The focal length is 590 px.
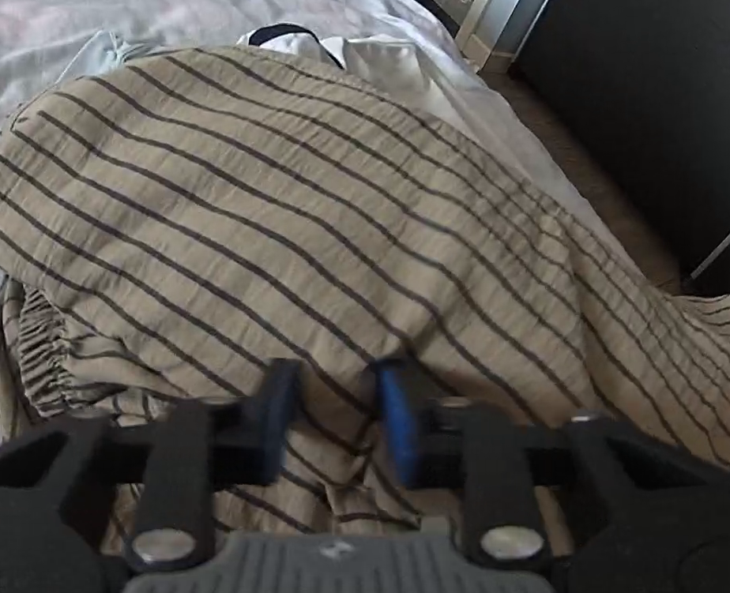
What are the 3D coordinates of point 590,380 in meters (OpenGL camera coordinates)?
(0.066, -0.026, -0.165)

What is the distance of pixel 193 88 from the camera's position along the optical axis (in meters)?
0.20

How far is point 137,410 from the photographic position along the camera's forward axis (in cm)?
17.4

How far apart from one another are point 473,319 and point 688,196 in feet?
4.42

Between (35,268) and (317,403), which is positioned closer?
(317,403)

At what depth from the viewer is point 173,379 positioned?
0.545 ft

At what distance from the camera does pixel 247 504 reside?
150 mm

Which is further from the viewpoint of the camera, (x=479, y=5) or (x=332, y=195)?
(x=479, y=5)

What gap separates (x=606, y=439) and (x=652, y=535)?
25 mm

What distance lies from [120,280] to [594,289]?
5.96 inches

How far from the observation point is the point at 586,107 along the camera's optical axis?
4.783 ft

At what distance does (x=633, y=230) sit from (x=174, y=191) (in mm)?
1384

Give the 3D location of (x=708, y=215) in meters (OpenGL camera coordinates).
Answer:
(0.811, 0.169, -1.218)

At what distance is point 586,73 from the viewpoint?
142.9 centimetres

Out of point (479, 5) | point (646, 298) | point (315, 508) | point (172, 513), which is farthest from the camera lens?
point (479, 5)

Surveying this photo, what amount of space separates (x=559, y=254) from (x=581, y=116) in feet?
4.84

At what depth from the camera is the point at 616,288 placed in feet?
0.62

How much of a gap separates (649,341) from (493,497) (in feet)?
0.45

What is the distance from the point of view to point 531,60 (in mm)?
1570

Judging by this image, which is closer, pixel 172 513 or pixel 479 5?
pixel 172 513

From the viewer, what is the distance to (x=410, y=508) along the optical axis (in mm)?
138

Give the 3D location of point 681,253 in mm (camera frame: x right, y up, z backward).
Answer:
(777, 87, -1304)

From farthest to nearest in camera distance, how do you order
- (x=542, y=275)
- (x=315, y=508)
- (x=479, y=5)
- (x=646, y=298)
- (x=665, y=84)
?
1. (x=479, y=5)
2. (x=665, y=84)
3. (x=646, y=298)
4. (x=542, y=275)
5. (x=315, y=508)
